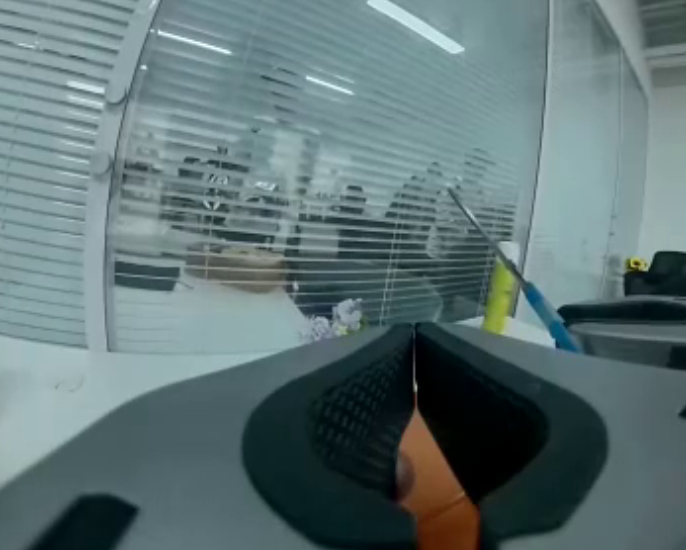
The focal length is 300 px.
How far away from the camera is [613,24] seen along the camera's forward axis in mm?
886

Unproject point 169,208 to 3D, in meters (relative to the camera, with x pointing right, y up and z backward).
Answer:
(-0.262, 0.085, -0.424)

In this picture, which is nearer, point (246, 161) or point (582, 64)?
point (246, 161)

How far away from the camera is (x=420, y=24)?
0.475m

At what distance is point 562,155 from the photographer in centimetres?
86.0

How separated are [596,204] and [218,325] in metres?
1.632

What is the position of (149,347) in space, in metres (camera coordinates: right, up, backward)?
(-0.307, -0.127, -0.468)

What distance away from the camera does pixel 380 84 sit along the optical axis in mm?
493

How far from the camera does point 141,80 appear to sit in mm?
339

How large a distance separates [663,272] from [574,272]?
401mm

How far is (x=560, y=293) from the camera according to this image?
111.4cm

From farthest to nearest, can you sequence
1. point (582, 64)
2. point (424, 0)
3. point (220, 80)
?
point (582, 64), point (424, 0), point (220, 80)

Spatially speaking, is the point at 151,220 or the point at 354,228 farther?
the point at 354,228

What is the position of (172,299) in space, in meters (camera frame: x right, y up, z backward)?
(-0.265, -0.048, -0.468)

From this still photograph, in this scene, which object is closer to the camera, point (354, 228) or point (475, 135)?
point (354, 228)

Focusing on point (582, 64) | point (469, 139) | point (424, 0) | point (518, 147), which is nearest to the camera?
point (424, 0)

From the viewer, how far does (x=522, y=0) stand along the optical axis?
56.0cm

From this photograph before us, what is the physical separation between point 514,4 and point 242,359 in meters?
1.156

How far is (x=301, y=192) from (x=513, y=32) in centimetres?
79.1

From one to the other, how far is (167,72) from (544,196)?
1.088 meters

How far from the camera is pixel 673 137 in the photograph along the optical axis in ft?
4.760

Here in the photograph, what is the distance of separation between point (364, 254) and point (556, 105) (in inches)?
35.73

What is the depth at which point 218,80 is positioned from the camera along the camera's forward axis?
1.262ft
